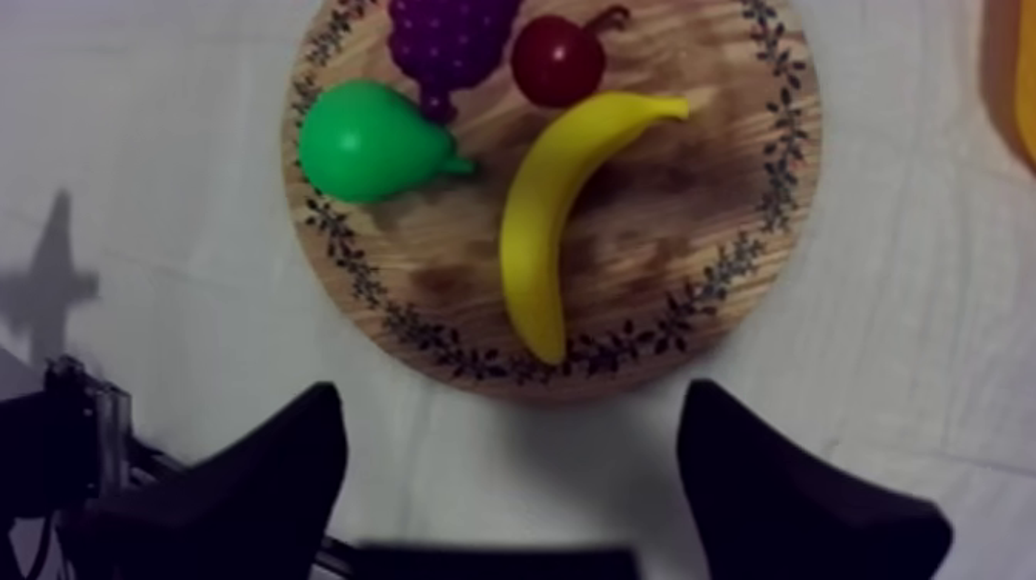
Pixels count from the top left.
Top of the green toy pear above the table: 6.0 cm
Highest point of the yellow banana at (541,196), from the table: 3.9 cm
